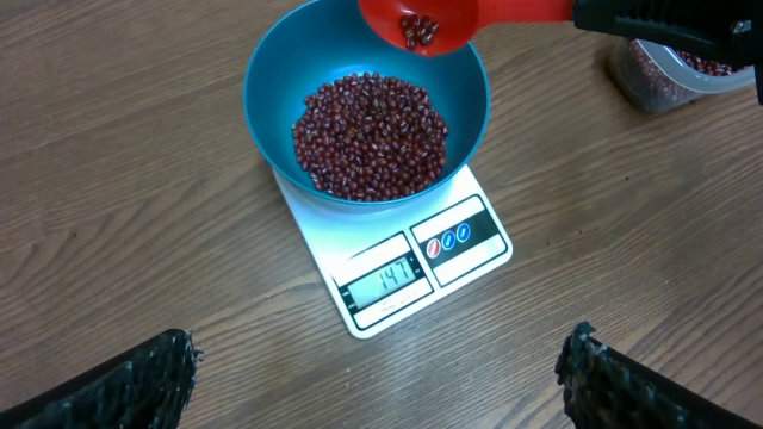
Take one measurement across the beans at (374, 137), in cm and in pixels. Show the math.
Physical size ~ 12.6 cm
Endpoints: (293, 137), (447, 137)
Size in pixels = 447 - 293 = 154 px
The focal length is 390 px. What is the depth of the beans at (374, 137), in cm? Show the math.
Distance from the camera = focal length * physical size / size in pixels = 390 * 12.6 / 154 = 31.9 cm
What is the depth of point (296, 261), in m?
0.332
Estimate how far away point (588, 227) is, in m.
0.354
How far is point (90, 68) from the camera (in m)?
0.380
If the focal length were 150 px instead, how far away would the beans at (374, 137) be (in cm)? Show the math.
Distance from the camera = focal length * physical size / size in pixels = 150 * 12.6 / 154 = 12.3 cm
